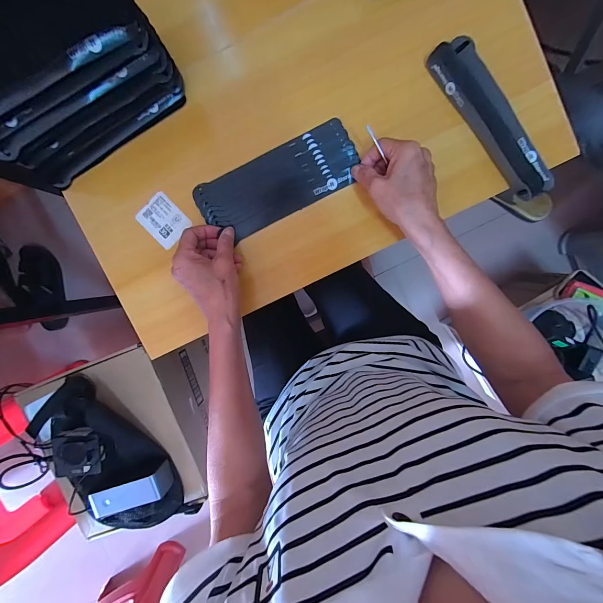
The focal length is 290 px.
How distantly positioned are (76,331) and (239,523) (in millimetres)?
1017

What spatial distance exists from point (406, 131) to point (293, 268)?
238 millimetres

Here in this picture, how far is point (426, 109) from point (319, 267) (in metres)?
0.239

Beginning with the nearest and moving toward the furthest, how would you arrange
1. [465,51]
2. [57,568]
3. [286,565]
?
[286,565] → [465,51] → [57,568]

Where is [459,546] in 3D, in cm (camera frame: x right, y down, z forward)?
(7.4, 11.4, 13.6)

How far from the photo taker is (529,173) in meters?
0.331

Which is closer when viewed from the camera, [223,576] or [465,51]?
[223,576]

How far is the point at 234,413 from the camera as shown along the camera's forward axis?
0.315 metres

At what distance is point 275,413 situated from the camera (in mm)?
447

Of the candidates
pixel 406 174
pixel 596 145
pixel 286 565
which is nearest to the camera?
pixel 286 565

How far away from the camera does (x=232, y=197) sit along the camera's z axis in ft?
1.198

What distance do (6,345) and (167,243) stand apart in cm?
86.2

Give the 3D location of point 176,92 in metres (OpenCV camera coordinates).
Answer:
(-0.148, -0.248, 0.346)

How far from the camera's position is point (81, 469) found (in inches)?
20.28

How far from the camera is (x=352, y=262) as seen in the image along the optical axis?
14.68 inches

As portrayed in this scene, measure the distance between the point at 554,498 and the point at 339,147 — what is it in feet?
1.190

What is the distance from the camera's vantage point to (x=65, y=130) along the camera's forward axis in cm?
31.8

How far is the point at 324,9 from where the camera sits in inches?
13.99

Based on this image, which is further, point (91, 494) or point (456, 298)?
point (91, 494)

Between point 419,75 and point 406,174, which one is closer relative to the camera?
point 406,174

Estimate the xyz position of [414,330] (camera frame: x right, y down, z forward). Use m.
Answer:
(0.193, 0.049, 0.497)

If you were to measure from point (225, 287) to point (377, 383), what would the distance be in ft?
0.653

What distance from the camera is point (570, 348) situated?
62.6 centimetres
